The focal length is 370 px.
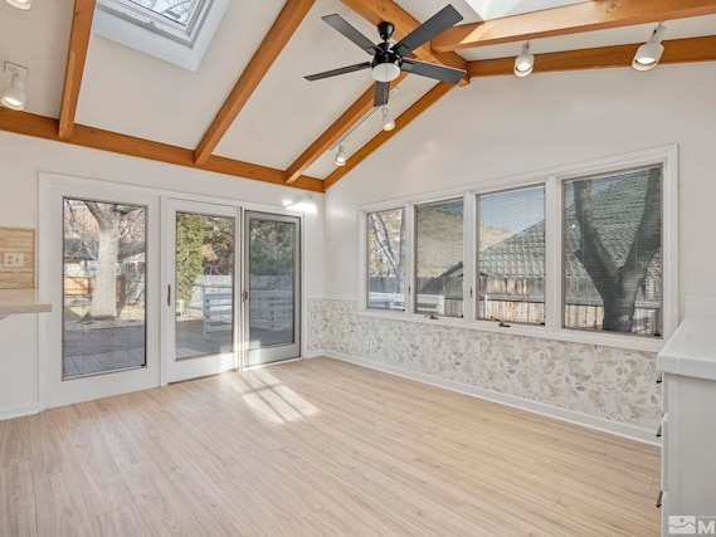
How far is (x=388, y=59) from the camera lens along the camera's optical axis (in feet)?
7.96

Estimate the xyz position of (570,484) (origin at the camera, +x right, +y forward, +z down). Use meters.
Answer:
(1.24, 2.21, 1.26)

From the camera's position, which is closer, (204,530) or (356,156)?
(204,530)

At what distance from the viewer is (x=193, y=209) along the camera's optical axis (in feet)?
13.4

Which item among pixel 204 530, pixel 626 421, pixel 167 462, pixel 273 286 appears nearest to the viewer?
pixel 204 530

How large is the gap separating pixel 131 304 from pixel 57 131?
5.64 feet

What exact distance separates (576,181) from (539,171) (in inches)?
12.0

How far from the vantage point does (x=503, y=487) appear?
2167 millimetres

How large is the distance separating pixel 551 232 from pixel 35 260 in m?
4.48

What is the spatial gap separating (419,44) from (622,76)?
174cm

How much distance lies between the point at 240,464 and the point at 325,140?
3442 mm

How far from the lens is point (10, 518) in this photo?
178cm

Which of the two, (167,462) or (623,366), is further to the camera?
(623,366)

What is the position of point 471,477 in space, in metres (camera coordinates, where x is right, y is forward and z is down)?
(0.68, 2.26, 1.26)

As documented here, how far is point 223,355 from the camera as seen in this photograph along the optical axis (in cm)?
439

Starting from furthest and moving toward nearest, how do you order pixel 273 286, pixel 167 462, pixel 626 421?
1. pixel 273 286
2. pixel 626 421
3. pixel 167 462

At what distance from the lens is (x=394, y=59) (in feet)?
8.01

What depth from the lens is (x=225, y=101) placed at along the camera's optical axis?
348 centimetres

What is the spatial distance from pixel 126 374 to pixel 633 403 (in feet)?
14.6

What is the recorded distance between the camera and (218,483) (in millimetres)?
2139

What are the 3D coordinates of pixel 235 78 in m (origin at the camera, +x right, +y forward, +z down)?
(-1.10, 3.26, -1.70)

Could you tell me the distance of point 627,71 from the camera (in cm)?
287

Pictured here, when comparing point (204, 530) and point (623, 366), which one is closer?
point (204, 530)
